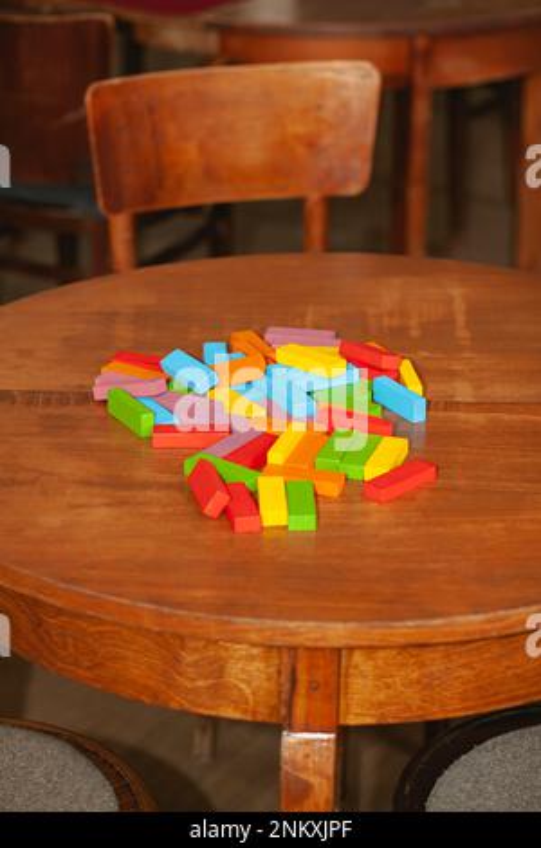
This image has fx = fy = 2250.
<question>ok so the pile of colorful blocks seen at column 275, row 421 or the green wooden block seen at column 224, row 470, which is the big one</question>
<answer>pile of colorful blocks</answer>
<question>How far would I have to move to get from the green wooden block seen at column 224, row 470 to the pink wooden block seen at column 130, row 387 in a straight line? (Unit: meters) Leave out the unit.</question>
<answer>0.18</answer>
<question>How wide is the orange wooden block seen at column 318, row 479, so I know how far to open the claw? (Unit: meters) Leave out the unit.</question>
<answer>0.02</answer>
<question>Does the red wooden block seen at column 401, row 480 have a width larger than 0.01 m?</question>
<answer>yes</answer>
